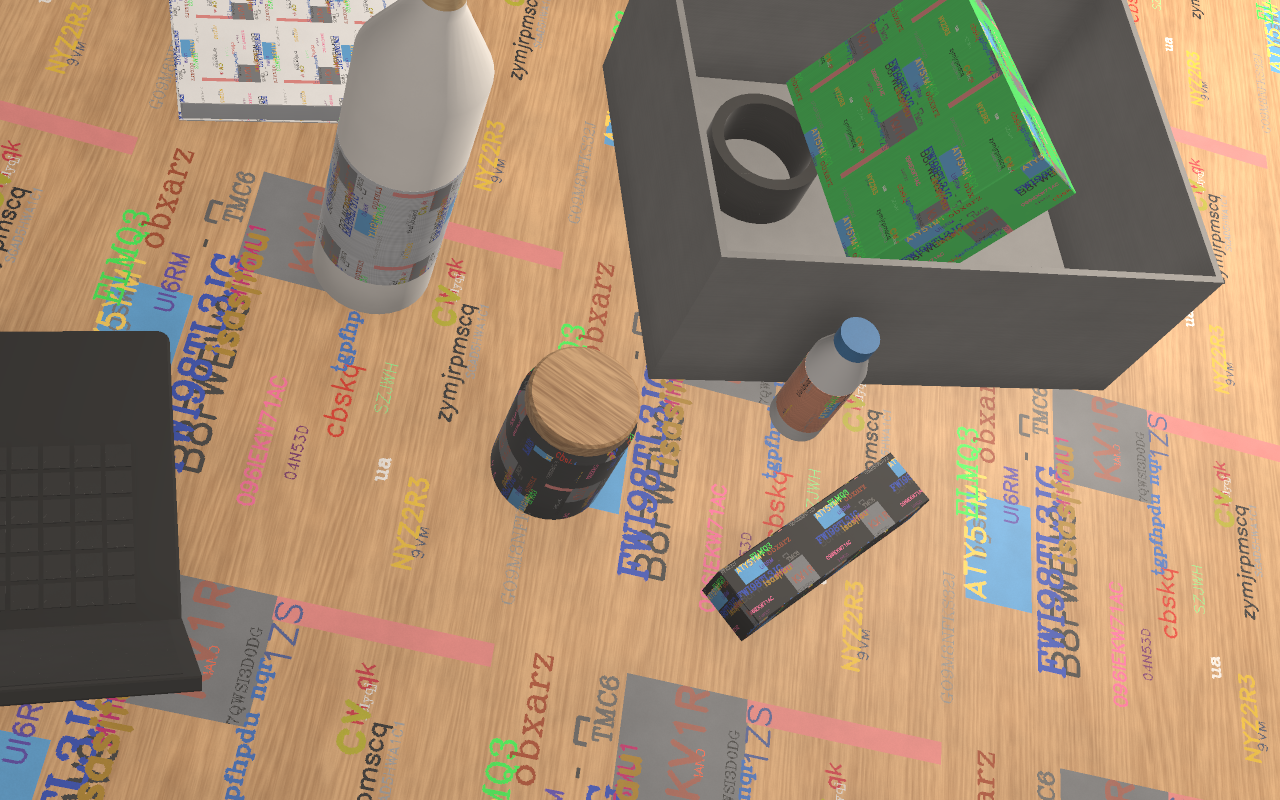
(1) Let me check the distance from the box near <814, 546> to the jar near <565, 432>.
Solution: around 8.6 inches
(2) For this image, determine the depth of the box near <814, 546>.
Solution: around 44.0 inches
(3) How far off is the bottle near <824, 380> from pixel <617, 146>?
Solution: around 11.3 inches
